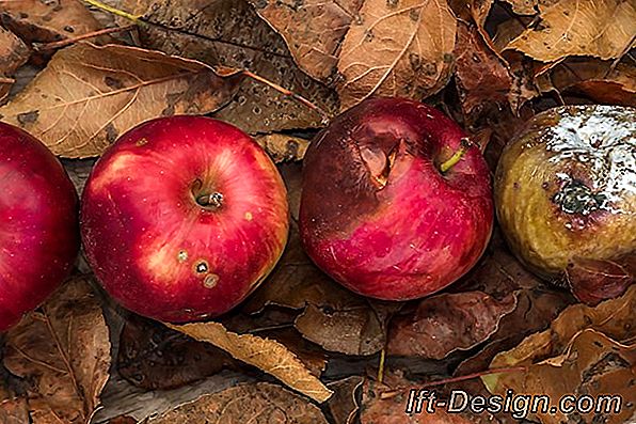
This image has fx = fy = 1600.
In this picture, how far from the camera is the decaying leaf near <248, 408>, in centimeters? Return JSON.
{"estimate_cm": 59}

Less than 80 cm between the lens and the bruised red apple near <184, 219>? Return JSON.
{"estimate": true}

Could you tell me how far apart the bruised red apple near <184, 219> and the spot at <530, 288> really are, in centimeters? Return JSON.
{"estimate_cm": 14}

